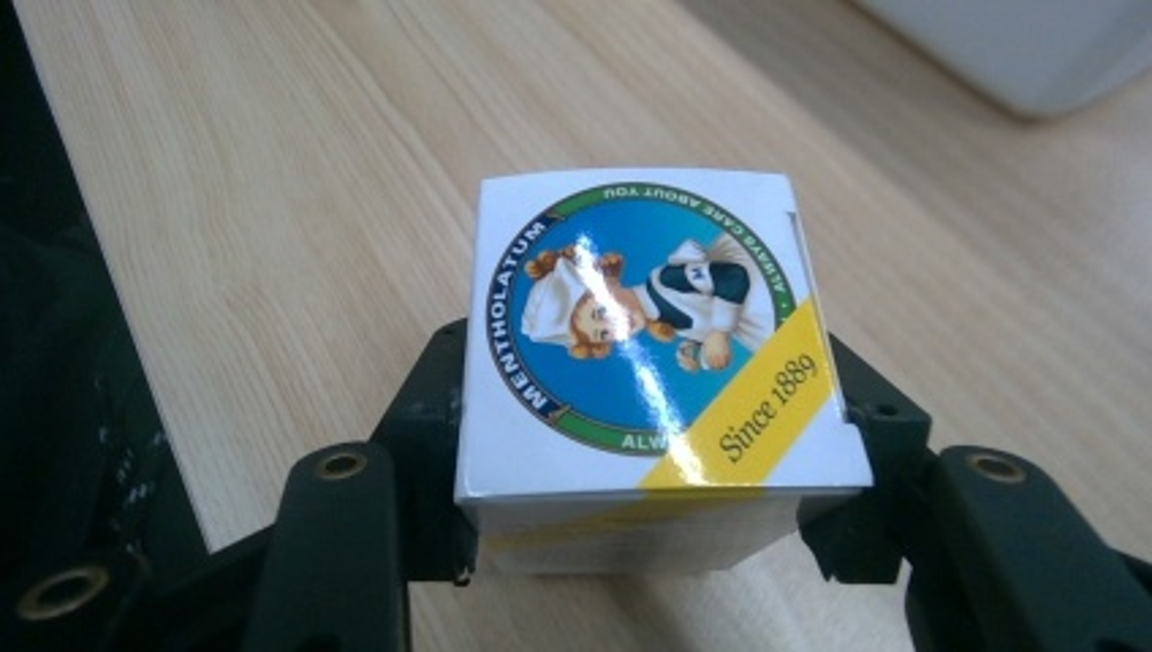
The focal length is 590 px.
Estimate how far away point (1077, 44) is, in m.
0.17
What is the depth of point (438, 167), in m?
0.17
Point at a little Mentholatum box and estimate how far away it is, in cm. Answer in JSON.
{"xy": [653, 427], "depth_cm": 6.4}
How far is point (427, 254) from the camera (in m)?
0.16
